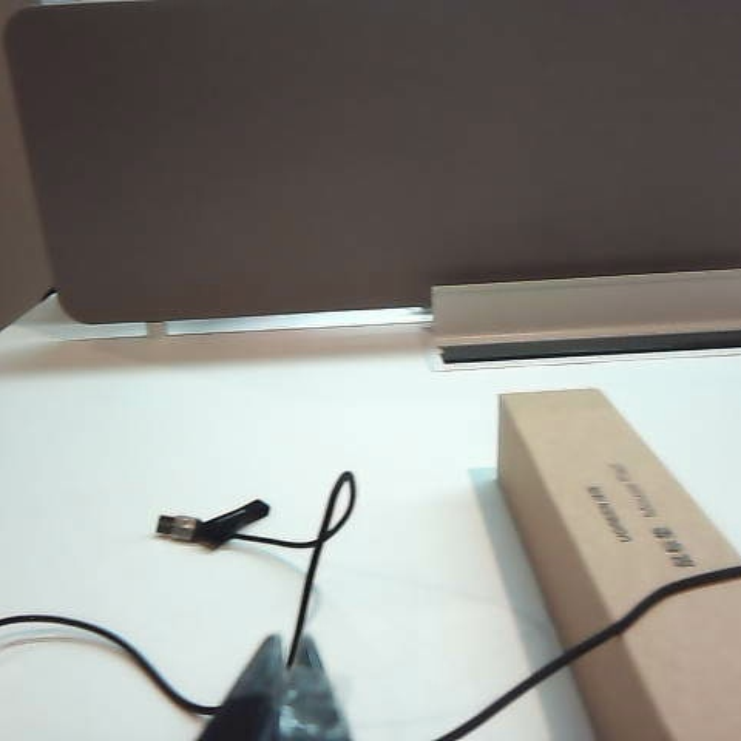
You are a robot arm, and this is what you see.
the box at (717, 664) left-right relation to gripper: right
the box at (717, 664) distance along gripper axis: 0.099 metres
Image-frame vertical shift to point the fingers at the box at (717, 664): down
